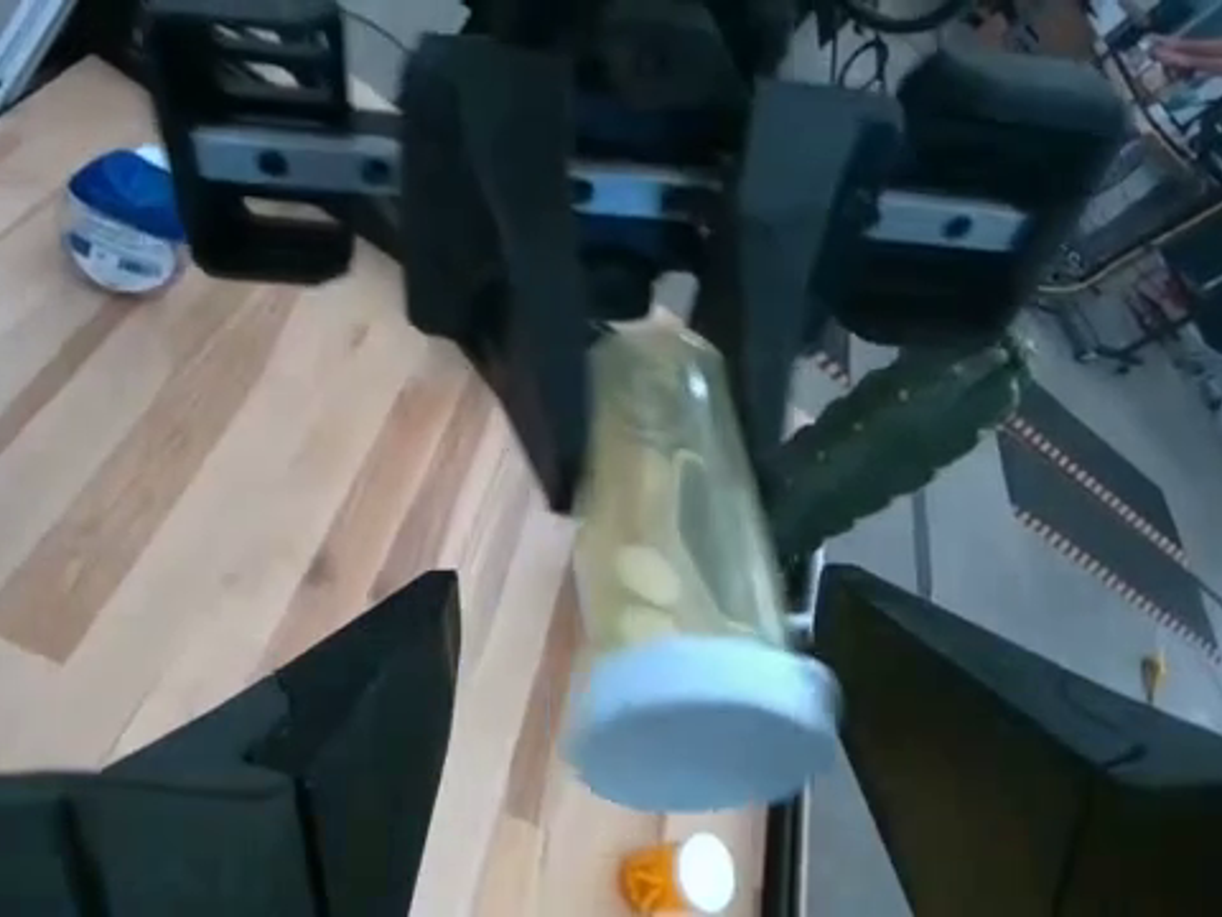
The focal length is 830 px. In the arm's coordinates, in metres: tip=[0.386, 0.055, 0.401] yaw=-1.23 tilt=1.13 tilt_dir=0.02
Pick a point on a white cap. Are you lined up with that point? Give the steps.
White cap: pixel (706, 711)
Spot straight below the gripper: (641, 607)
Error right in the picture ≈ -0.008 m (measured in the arm's xy plane; from this camera angle, the point appears right of the landing spot)
Error up in the picture ≈ -0.024 m
Picture right, in the arm's axes = (cos(yaw), sin(yaw)) = (cos(-1.23), sin(-1.23)) = (0.334, -0.942)
Picture up, in the arm's axes = (-sin(yaw), cos(yaw)) = (0.942, 0.334)
Move = error right × picture right + error up × picture up = -0.008 × (0.334, -0.942) + (-0.024) × (0.942, 0.334) = (-0.025, 0.000) m
New position = tip + move = (0.386, 0.055) + (-0.025, 0.000) = (0.361, 0.055) m
Distance to move = √((-0.025)² + 0.000²) = 0.025 m
Lined up (within 0.02 m)? 0.025 ≥ 0.02, so no
